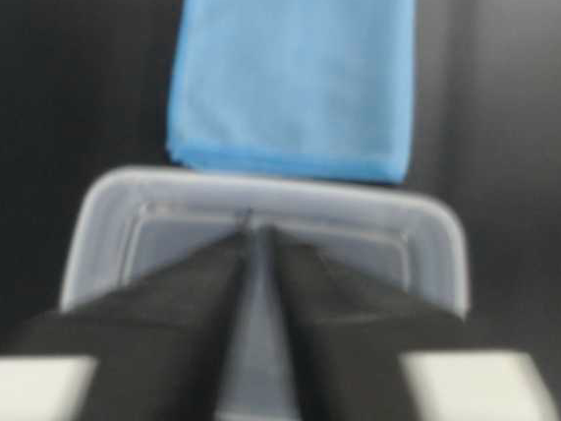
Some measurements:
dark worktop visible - yes
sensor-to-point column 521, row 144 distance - 37.9cm
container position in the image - column 429, row 237
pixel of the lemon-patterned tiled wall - no lemon-patterned tiled wall in view
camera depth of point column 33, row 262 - 36.1cm
